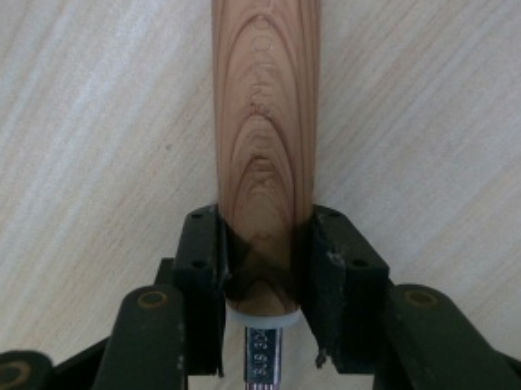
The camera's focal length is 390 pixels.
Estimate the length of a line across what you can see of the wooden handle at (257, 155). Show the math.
True span ≈ 2.3 cm
Edges: (217, 155), (314, 155)
Apparent span = 314 − 217 = 97 px
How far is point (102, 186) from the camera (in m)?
0.14
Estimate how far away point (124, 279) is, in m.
0.16
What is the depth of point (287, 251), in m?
0.09
